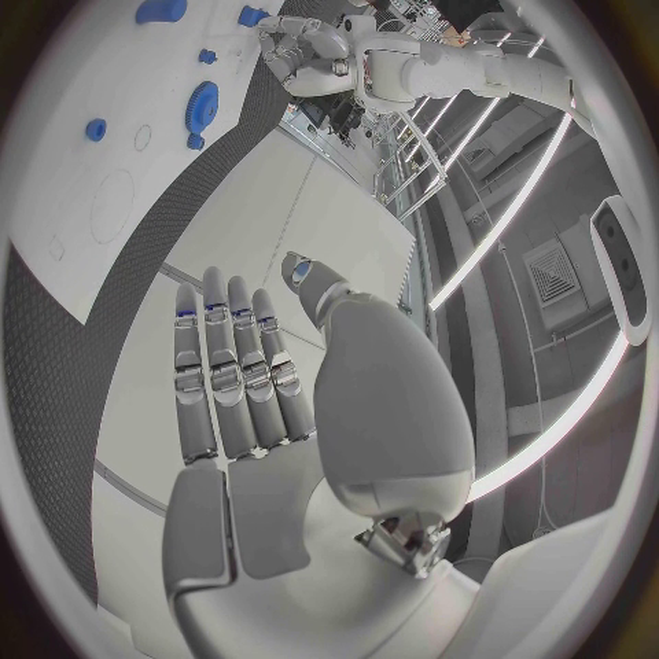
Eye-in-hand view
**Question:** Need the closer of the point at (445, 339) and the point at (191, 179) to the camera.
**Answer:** The point at (191, 179)

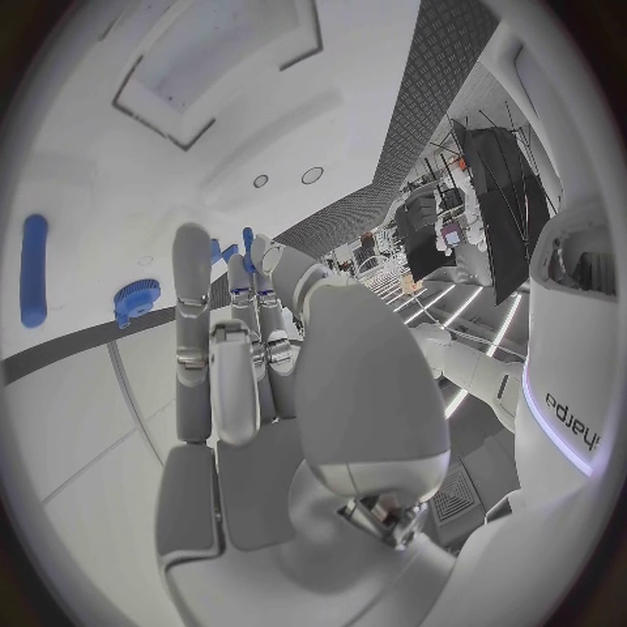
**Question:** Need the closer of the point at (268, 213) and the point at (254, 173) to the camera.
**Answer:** The point at (254, 173)

